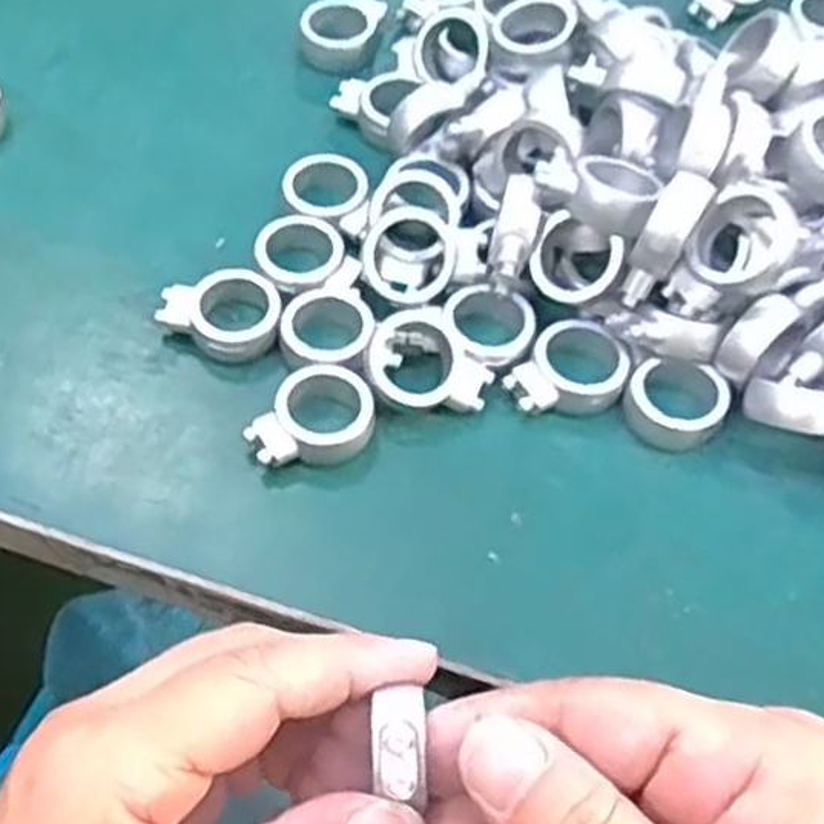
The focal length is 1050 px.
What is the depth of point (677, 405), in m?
0.27
